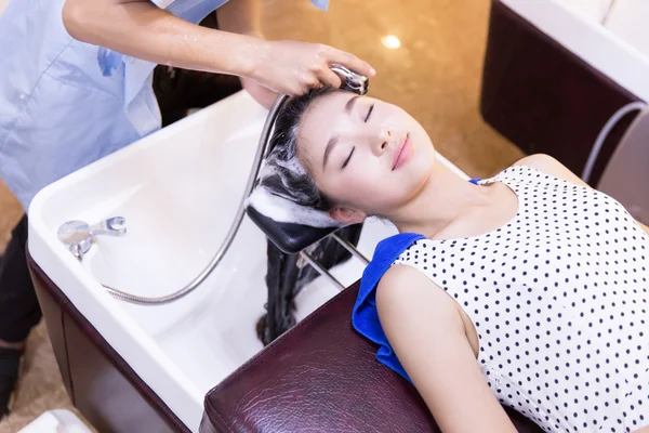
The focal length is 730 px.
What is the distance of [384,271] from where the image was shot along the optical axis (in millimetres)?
1215

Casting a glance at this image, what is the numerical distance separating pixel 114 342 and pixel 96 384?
0.73 ft

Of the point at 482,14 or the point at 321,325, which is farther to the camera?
the point at 482,14

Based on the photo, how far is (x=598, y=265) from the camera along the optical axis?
1167mm

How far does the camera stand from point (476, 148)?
97.3 inches

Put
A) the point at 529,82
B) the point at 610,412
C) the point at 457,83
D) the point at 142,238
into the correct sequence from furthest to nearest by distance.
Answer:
the point at 457,83, the point at 529,82, the point at 142,238, the point at 610,412

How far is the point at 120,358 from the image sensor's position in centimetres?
128

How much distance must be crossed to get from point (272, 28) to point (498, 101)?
0.92 m

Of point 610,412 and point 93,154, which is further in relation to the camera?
point 93,154

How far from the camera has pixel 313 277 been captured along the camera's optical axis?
170 cm

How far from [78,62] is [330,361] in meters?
0.74

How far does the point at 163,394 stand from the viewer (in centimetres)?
123

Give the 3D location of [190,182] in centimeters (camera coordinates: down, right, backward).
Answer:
(-7, -29, -159)

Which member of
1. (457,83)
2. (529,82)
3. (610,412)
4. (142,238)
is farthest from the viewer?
(457,83)

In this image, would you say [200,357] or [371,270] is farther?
[200,357]

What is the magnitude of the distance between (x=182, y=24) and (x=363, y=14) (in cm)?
178

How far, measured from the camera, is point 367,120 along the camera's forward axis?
4.12 feet

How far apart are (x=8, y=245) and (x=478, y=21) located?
6.42 feet

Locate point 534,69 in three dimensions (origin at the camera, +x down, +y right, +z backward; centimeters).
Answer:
(-41, 59, -204)

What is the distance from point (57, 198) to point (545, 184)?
0.91 metres

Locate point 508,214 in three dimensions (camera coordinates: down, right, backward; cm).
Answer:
(0, 32, -127)

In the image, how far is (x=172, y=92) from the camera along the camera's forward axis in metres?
1.64

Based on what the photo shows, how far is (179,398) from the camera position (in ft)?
3.95
